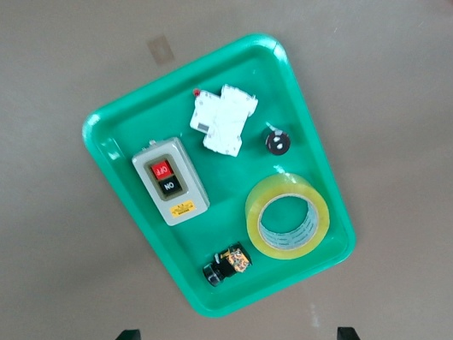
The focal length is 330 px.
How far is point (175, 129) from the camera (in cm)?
41.9
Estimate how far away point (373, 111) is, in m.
0.443
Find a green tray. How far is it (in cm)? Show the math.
Pixel: (155, 111)
Opposite edges: (172, 72), (278, 289)
Span in pixels = √((278 − 172)² + (289 − 72)²) = 242 px
Real span ≈ 32.5 cm
Distance from the camera = focal length × real span / span in pixels = 330 × 32.5 / 242 = 44.3 cm
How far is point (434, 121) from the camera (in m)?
0.458
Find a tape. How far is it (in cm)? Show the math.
Pixel: (296, 243)
Opposite edges: (254, 187), (315, 248)
Span in pixels = √((315 − 254)² + (248 − 187)²) = 86 px
Real span ≈ 11.7 cm
Distance from the camera = focal length × real span / span in pixels = 330 × 11.7 / 86 = 44.9 cm
